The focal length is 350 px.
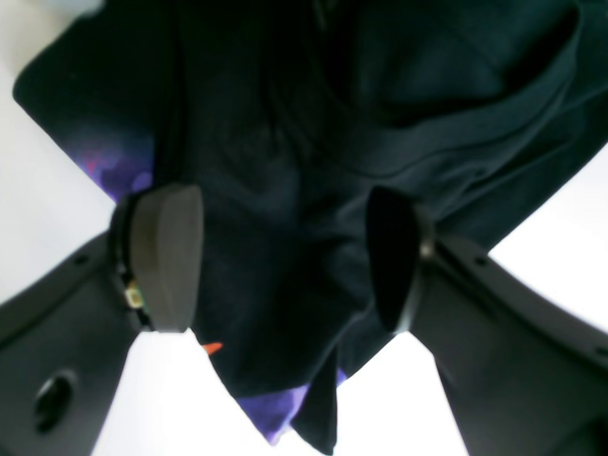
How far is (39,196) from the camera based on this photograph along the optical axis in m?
0.189

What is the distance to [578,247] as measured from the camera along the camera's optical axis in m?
0.214

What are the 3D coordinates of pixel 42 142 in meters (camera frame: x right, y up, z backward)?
(-0.149, 0.049, -0.187)

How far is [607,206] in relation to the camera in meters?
0.217

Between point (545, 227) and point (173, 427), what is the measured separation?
0.831 ft

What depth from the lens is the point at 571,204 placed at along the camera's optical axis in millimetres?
213

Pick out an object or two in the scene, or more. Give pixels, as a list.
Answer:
- T-shirt [318, 125]

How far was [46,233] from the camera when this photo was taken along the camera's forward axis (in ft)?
0.624

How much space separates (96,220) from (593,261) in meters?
0.294

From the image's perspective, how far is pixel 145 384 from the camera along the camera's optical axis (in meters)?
0.206

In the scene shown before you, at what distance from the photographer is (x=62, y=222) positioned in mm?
191

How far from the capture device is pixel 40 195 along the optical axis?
0.189 metres

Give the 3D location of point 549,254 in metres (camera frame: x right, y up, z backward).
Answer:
(0.144, -0.016, -0.213)

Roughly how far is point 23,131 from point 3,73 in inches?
1.36

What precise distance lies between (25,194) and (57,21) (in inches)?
3.92
